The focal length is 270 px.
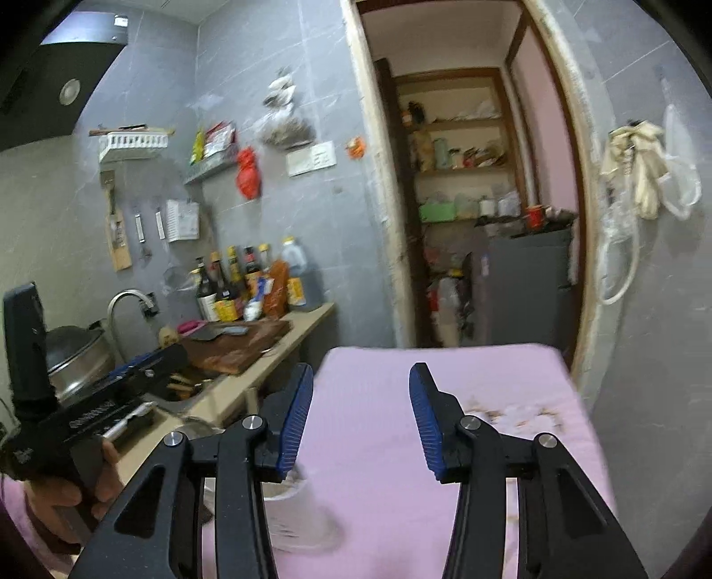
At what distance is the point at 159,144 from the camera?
2.097 feet

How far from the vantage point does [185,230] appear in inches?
33.63

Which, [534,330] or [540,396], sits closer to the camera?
[540,396]

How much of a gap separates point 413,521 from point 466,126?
2294 millimetres

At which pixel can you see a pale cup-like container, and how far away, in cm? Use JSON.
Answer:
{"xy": [295, 513], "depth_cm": 17.4}

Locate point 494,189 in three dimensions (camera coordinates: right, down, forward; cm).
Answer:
(106.5, -85.9, 182.0)

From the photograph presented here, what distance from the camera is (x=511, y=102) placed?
4.460 feet

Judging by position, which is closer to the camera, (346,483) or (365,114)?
(346,483)

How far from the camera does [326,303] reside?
38.36 inches

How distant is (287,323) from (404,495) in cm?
59.2

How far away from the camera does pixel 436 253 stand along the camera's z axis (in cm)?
197.2

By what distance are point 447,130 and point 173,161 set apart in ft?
6.202

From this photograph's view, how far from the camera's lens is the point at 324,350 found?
3.496 feet

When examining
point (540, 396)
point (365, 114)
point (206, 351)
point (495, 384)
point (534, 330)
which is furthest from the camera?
point (534, 330)

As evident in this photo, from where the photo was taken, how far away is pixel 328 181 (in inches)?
32.92

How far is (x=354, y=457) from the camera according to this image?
341 millimetres

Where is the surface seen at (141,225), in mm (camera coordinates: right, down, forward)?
(-762, -265, 715)

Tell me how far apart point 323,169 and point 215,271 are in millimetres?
515
